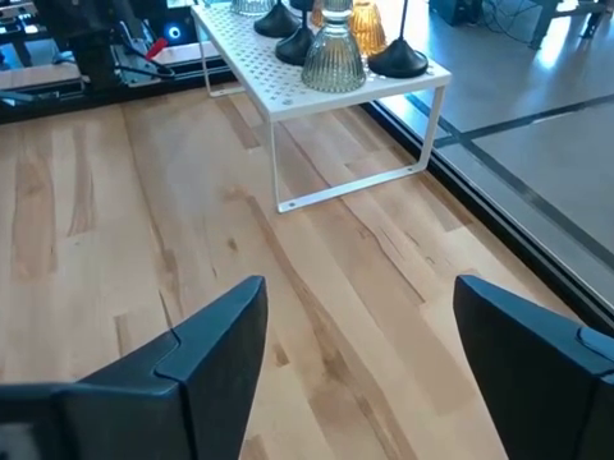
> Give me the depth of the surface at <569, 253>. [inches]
about 61 in
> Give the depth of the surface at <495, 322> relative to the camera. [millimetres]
about 83 mm
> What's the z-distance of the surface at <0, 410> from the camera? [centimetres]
about 3 cm
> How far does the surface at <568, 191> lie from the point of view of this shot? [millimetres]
about 1817 mm
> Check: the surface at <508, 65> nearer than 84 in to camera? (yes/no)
no
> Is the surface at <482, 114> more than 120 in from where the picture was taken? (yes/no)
no
